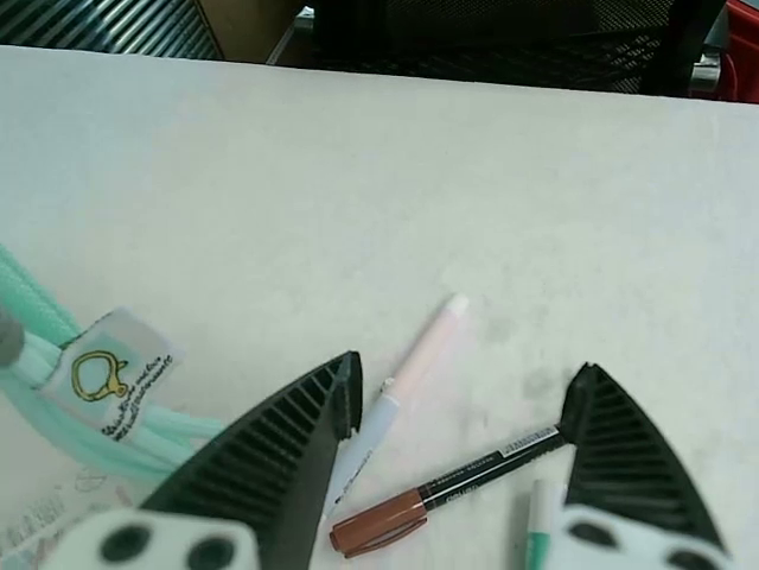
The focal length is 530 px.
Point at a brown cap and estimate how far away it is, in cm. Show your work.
Location: (396, 517)
Opposite edges: (335, 547), (423, 506)
Size in pixels = sqrt((423 - 335)^2 + (547 - 506)^2) = 97 px
Real size: about 3.9 cm
Distance from the camera = focal length * real size / size in pixels = 530 * 3.9 / 97 = 21.3 cm
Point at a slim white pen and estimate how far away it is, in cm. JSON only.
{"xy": [428, 349], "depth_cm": 27.5}
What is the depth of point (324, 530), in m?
0.231
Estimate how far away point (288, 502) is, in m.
0.088
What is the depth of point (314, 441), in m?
0.105
